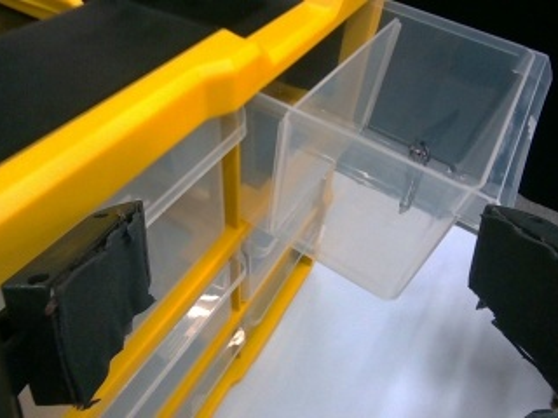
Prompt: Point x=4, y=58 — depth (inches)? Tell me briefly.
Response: Point x=4, y=58 has a depth from the camera of 4.1 in.

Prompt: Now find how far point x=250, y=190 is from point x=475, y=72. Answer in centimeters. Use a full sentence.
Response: The segment joining point x=475, y=72 and point x=250, y=190 has a length of 13.4 cm.

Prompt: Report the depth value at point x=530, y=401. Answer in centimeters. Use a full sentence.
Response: The estimated depth of point x=530, y=401 from the camera is 36.1 cm.

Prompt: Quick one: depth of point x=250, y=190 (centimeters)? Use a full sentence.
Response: From the viewpoint of this photo, point x=250, y=190 is 17.5 cm away.

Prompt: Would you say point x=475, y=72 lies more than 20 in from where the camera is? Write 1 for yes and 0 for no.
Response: 0

